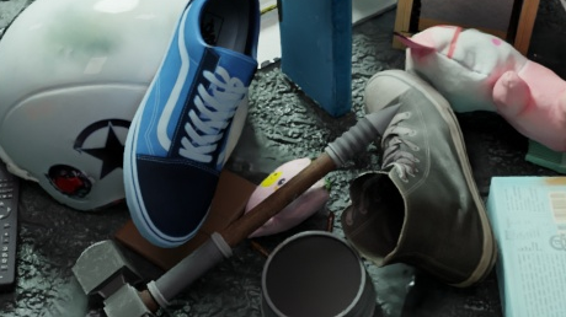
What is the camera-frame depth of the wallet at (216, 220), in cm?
107.3
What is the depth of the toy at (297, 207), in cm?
105.8
